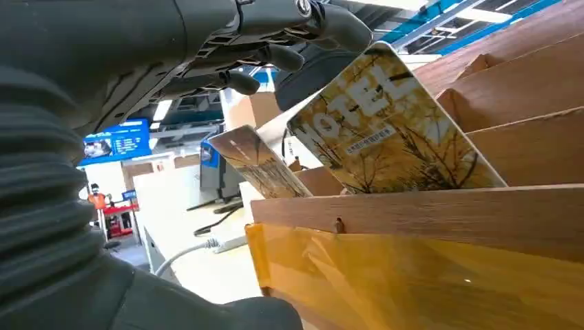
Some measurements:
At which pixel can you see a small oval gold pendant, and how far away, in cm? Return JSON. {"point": null, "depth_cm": null}
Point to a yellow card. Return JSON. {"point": [386, 130]}
